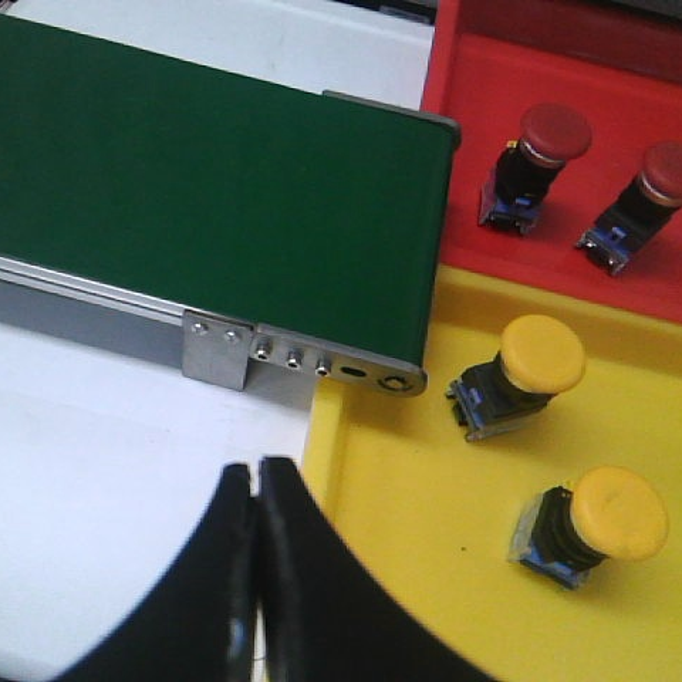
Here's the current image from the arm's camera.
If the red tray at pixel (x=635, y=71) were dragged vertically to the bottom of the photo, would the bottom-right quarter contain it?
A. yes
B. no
A. yes

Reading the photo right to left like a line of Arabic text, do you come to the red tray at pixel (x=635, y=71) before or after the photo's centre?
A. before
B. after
A. before

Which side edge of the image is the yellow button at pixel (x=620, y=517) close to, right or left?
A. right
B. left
A. right

